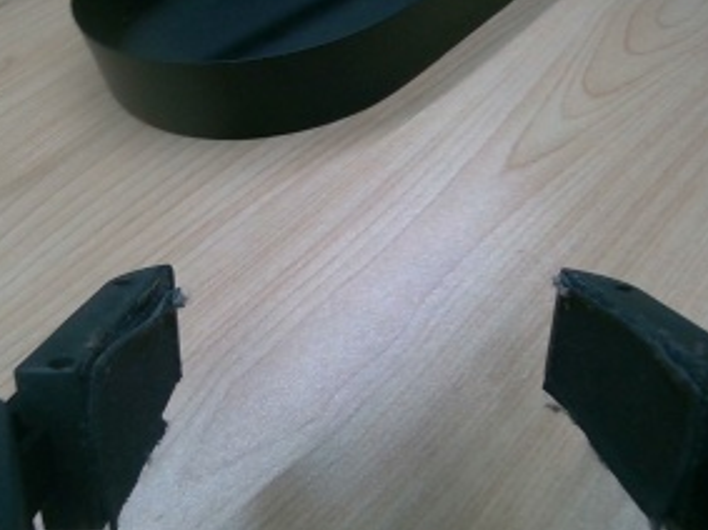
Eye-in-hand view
Estimate the distance from the camera to the spot at column 263, row 48.
about 23 cm
How much distance separates the camera from the table at column 434, row 196? Write 'unknown' for anything that's not in the picture.
about 17 cm
